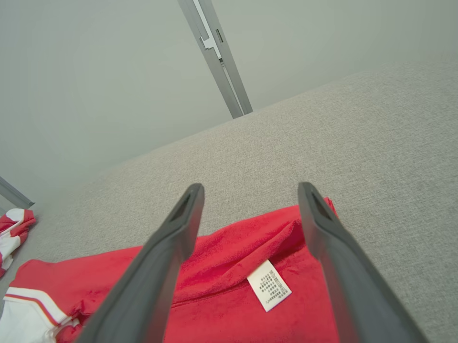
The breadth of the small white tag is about 0.026 m.
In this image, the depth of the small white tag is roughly 0.192 m.
